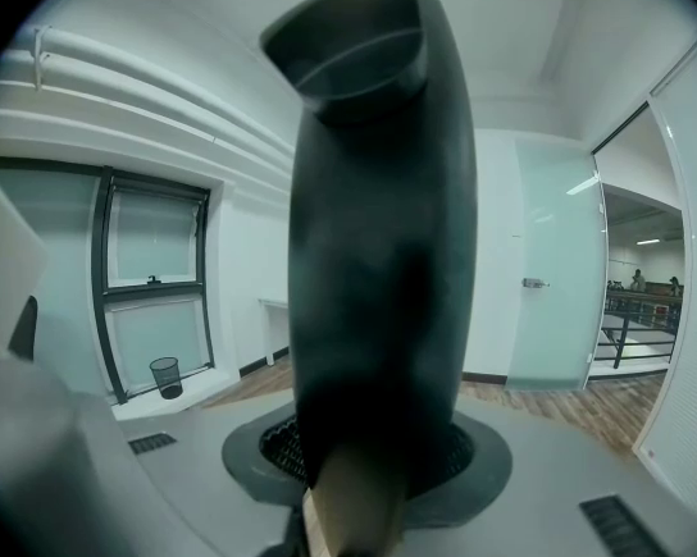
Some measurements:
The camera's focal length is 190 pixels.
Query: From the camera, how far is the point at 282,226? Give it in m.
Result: 2.18 metres
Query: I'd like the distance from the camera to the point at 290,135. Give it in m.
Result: 1.98 metres
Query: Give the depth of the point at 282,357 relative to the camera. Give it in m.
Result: 2.21 metres
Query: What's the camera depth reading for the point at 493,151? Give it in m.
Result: 1.36 metres
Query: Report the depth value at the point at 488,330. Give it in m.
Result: 1.46 metres
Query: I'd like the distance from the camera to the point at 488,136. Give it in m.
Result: 1.37 metres
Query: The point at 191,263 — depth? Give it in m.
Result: 1.57 metres
